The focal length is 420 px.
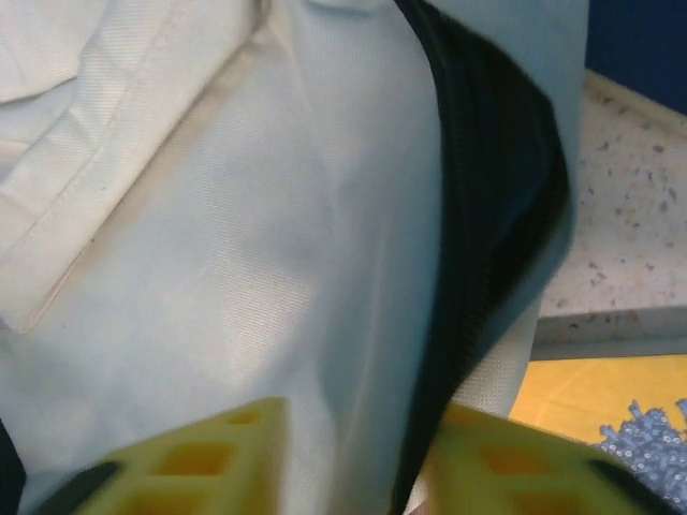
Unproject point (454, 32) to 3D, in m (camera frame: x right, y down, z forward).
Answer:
(0.033, -0.069, 0.126)

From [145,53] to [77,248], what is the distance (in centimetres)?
9.2

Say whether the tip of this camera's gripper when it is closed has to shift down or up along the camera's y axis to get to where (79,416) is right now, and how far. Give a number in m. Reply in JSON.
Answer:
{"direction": "down", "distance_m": 0.043}

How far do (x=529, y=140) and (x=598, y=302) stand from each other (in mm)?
55

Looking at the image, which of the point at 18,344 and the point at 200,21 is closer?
the point at 200,21

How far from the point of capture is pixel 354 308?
14.0 centimetres

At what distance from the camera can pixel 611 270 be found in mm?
129

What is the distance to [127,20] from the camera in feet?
0.490

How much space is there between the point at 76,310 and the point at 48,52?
11.6 cm

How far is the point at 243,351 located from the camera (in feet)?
0.527

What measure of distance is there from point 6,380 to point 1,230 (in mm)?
92

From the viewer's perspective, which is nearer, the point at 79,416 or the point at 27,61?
the point at 27,61

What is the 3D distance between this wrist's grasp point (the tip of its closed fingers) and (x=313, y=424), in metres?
0.055

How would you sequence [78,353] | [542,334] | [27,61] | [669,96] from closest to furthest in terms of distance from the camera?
[669,96], [542,334], [27,61], [78,353]

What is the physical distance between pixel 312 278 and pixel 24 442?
0.195 m

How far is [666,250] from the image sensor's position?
0.123 metres

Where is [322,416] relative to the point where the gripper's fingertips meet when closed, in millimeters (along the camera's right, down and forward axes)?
(-9, 17, 48)

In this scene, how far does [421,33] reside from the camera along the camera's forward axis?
5.05 inches

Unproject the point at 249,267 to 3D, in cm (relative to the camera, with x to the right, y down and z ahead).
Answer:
(-3.5, 0.2, 15.5)

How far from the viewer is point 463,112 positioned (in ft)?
0.409

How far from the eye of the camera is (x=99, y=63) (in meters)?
0.156

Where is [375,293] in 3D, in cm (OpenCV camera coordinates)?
(1.0, 1.0, 13.7)

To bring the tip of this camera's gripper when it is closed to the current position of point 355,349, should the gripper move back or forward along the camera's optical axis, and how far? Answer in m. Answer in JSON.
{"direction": "forward", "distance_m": 0.045}

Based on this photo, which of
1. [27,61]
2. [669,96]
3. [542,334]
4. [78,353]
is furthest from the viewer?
[78,353]

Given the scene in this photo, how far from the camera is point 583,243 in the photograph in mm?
131

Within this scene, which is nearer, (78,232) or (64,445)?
(78,232)
